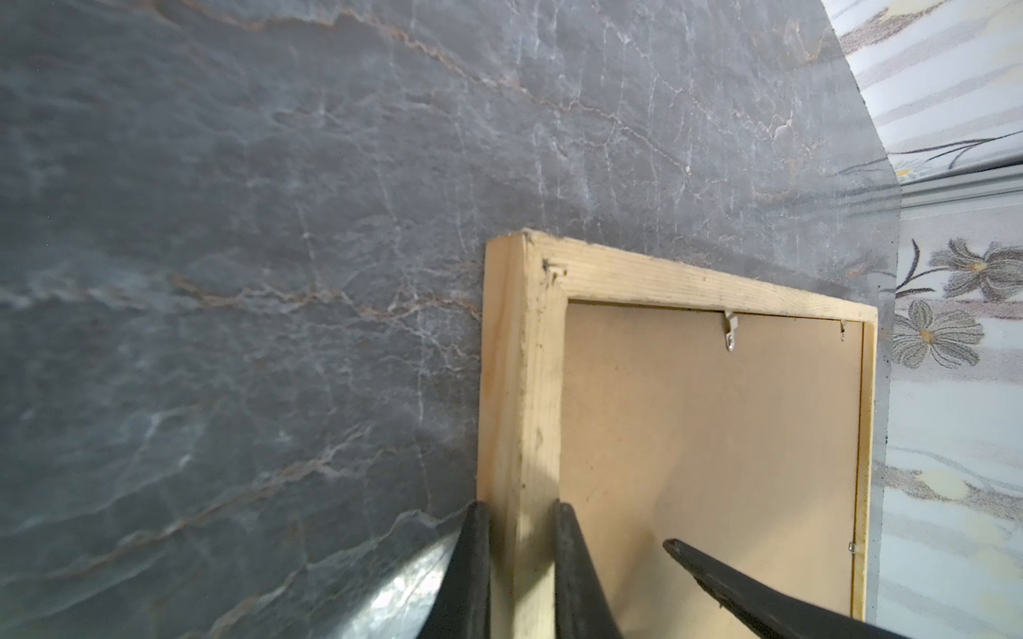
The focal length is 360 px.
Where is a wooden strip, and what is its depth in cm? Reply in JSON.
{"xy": [524, 296], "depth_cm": 8.8}
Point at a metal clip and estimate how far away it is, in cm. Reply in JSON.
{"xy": [733, 320], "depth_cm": 16.9}
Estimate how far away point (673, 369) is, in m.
0.145
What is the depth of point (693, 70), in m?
0.171
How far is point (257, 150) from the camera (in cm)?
7.2
